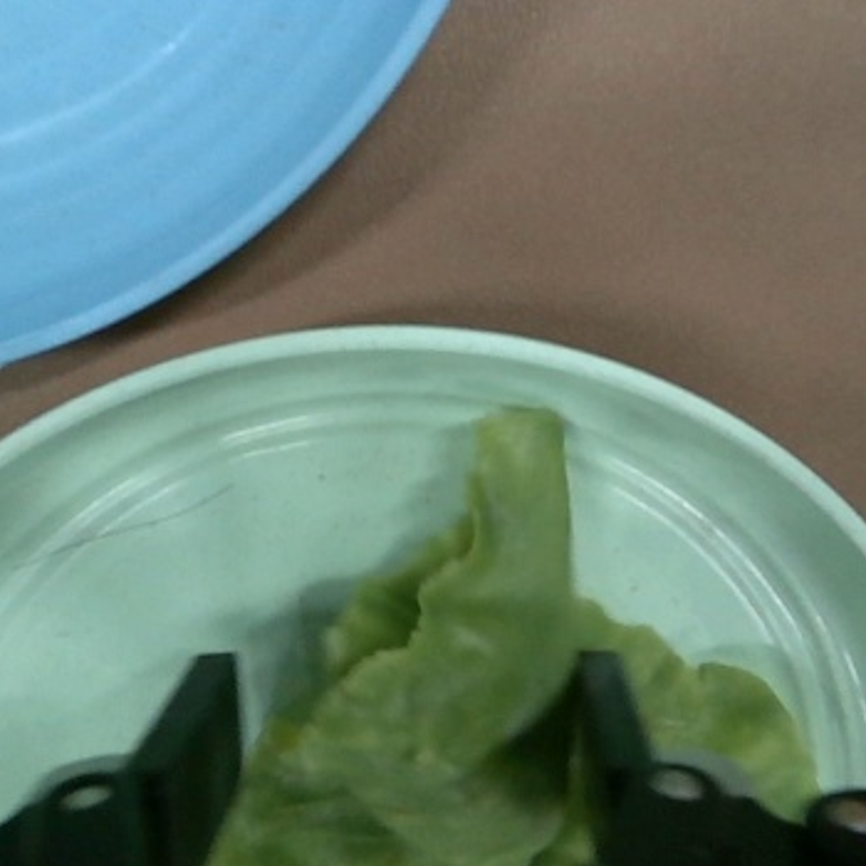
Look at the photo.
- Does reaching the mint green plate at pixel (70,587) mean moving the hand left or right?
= left
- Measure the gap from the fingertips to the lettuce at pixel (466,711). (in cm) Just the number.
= 2.0
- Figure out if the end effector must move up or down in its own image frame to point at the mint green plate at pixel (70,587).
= up
